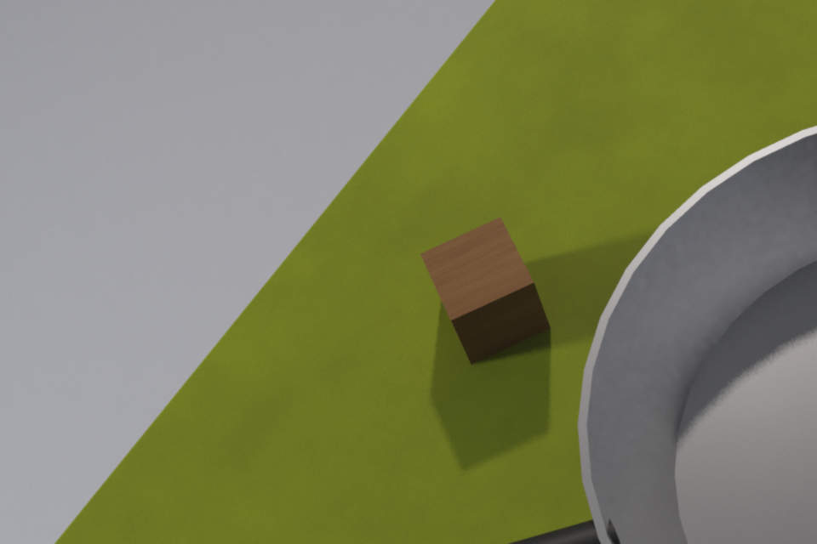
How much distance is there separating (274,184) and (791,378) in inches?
43.40

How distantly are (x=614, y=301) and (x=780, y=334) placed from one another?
0.068m

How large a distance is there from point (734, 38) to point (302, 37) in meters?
1.102

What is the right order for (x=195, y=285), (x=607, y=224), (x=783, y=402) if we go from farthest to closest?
1. (x=195, y=285)
2. (x=607, y=224)
3. (x=783, y=402)

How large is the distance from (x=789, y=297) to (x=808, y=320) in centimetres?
1.2

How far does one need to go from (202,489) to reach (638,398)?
0.171 metres

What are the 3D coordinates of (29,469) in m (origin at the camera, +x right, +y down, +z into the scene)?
(-0.346, 0.181, 1.555)

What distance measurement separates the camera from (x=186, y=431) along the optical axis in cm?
65.9

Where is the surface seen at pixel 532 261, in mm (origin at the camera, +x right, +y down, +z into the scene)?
(48, -4, 661)

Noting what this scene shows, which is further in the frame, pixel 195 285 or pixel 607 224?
pixel 195 285

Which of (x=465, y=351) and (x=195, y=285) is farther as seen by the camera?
(x=195, y=285)

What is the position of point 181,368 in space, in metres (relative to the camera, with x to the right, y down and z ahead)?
(-0.210, 0.089, 1.573)

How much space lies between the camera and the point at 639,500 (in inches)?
22.43

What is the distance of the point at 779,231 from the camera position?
24.28 inches

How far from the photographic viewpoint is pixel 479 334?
62.9 centimetres

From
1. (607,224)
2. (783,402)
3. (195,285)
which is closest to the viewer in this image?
(783,402)

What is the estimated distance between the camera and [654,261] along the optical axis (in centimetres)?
59.7

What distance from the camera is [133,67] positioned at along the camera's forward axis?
1.799m

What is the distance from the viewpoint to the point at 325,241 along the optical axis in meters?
0.691

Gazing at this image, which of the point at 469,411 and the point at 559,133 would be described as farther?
the point at 559,133

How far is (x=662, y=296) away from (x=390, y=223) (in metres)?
0.134

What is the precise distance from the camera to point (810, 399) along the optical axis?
23.41 inches

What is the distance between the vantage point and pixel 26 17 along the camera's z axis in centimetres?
188.2
